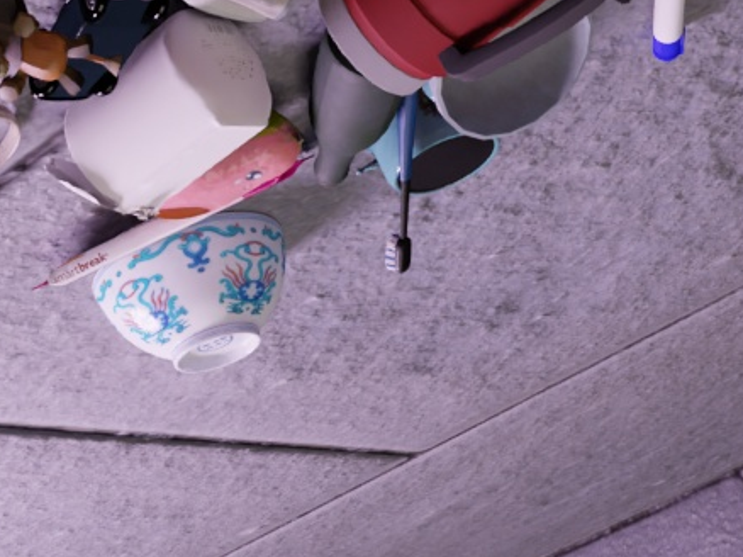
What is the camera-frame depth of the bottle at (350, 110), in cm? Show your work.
Edges: (328, 35), (328, 186)
Actual size across the view ≈ 9.1 cm
Size in the image = 186 − 35 = 151 px
Focal length ≈ 1560 px
Distance from the camera = focal length × actual size ÷ size in the image = 1560 × 9.1 ÷ 151 = 94.0 cm
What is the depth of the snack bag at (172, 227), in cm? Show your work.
Edges: (37, 286), (311, 156)
Actual size across the view ≈ 20.0 cm
Size in the image = √((311 − 37)² + (286 − 156)²) = 303 px
Distance from the camera = focal length × actual size ÷ size in the image = 1560 × 20.0 ÷ 303 = 103.0 cm
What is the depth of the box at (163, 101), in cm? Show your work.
Edges: (72, 185), (252, 45)
Actual size across the view ≈ 12.5 cm
Size in the image = √((252 − 72)² + (185 − 45)²) = 228 px
Distance from the camera = focal length × actual size ÷ size in the image = 1560 × 12.5 ÷ 228 = 85.5 cm
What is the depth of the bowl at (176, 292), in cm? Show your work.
Edges: (91, 289), (279, 289)
Actual size across the view ≈ 13.5 cm
Size in the image = 279 − 91 = 188 px
Distance from the camera = focal length × actual size ÷ size in the image = 1560 × 13.5 ÷ 188 = 112.0 cm
